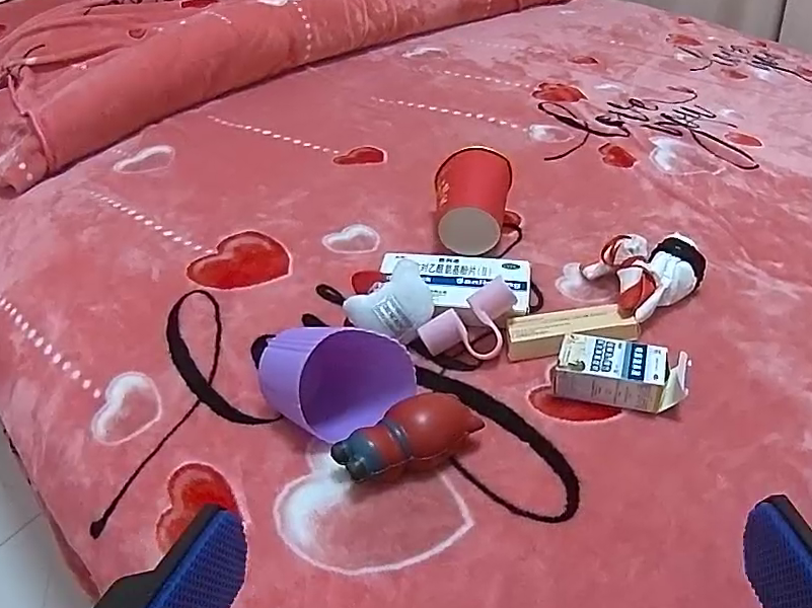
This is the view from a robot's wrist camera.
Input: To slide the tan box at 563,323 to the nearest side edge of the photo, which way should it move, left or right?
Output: right
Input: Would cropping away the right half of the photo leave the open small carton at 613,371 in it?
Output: no
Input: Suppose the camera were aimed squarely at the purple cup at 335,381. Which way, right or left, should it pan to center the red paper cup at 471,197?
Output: right
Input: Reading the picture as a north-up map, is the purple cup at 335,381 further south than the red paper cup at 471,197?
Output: yes
